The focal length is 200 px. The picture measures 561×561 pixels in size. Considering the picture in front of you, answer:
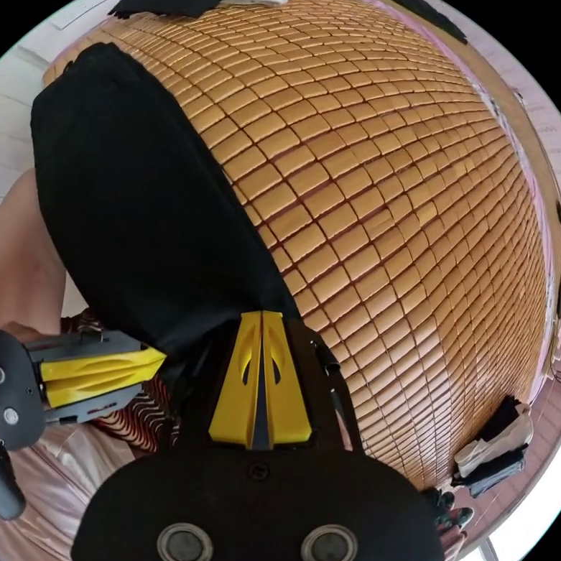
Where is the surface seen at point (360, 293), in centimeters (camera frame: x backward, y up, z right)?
(-22.1, -1.3, 9.2)

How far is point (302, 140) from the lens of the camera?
0.654ft

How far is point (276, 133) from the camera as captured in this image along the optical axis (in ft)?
0.645

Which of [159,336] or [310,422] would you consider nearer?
[310,422]

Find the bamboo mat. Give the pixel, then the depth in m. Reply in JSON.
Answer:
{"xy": [380, 199], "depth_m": 0.215}

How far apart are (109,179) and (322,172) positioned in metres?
0.237

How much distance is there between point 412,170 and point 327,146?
0.124 m

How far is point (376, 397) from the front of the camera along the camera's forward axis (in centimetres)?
24.1

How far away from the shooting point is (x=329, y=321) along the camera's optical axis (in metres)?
0.219

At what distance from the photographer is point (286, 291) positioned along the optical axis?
0.680 ft

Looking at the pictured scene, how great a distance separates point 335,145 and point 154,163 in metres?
0.199

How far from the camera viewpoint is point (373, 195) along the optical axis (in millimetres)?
213

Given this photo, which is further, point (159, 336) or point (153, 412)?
point (153, 412)

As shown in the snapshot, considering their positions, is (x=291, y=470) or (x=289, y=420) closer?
(x=291, y=470)

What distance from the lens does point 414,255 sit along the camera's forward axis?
22.9cm

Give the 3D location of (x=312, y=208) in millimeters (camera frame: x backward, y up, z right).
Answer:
(-206, 75, 34)

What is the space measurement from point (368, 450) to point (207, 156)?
48.3 cm

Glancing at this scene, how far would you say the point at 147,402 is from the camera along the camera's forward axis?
10.92 inches
